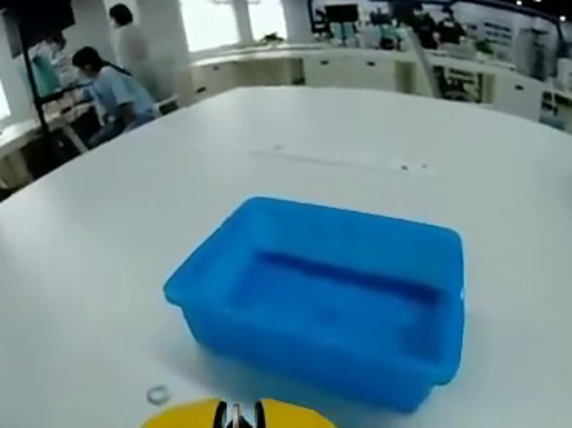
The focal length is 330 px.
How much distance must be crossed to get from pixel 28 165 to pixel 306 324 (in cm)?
285.2

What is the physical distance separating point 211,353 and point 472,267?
0.746ft

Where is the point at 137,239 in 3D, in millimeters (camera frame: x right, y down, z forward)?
(-158, 26, 323)

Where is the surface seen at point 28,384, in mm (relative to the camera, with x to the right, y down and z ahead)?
(-190, 127, 161)

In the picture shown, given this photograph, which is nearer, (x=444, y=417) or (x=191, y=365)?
(x=444, y=417)

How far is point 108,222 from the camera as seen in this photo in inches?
14.21

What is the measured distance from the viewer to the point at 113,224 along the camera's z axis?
13.95 inches

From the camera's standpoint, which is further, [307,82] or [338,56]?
[307,82]

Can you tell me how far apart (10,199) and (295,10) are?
634.8 cm

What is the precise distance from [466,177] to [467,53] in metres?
4.668

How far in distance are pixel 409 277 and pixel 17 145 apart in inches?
82.82

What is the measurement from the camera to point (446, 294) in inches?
7.77

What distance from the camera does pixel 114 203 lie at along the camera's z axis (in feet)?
1.323

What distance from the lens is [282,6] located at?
17.770 ft

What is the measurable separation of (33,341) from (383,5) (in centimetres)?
622.5

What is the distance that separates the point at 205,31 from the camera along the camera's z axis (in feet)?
15.980

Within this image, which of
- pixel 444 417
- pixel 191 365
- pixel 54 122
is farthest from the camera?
pixel 54 122

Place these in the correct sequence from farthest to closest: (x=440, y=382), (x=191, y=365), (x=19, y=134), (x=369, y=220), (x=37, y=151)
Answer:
(x=37, y=151) → (x=19, y=134) → (x=369, y=220) → (x=191, y=365) → (x=440, y=382)

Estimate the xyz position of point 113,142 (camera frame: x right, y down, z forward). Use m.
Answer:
(-0.416, -0.186, 0.705)

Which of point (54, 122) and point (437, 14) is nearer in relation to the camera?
point (54, 122)

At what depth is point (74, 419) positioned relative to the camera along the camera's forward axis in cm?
14.4

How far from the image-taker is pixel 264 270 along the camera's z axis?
26.5 cm

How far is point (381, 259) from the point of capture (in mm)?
239
